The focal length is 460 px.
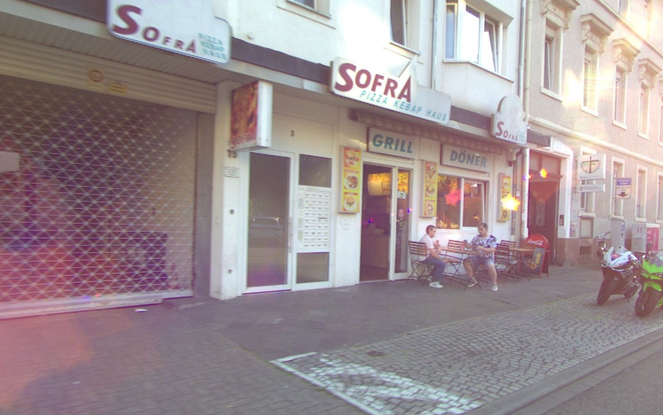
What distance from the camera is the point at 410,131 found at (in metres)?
10.1

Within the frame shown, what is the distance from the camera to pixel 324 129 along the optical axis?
334 inches

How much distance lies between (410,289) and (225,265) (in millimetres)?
3579

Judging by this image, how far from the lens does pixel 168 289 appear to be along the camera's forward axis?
7.60 m

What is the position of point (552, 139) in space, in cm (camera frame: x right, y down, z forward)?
(668, -197, 1412)

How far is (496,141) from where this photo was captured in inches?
476

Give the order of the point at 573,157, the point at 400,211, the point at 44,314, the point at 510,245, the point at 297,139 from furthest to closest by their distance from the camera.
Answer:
1. the point at 573,157
2. the point at 510,245
3. the point at 400,211
4. the point at 297,139
5. the point at 44,314

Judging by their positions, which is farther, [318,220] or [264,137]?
[318,220]

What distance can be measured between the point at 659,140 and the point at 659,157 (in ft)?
2.74

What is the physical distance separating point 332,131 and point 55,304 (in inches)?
206

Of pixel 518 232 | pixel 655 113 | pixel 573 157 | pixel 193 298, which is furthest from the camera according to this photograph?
pixel 655 113

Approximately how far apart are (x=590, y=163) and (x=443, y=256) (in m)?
8.71

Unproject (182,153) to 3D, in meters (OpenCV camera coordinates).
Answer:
(-2.31, -0.80, 7.09)

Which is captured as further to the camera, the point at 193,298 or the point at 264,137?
the point at 193,298

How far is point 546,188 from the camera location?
616 inches

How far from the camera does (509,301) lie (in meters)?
8.33

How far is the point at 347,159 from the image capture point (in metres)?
8.66

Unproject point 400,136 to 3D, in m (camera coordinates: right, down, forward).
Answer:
(1.44, -1.43, 9.71)

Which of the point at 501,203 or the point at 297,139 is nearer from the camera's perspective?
the point at 297,139

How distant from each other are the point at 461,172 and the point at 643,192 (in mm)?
13793

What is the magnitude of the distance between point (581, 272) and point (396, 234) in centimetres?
623

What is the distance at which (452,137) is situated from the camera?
10562mm

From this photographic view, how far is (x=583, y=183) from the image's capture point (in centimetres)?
1532
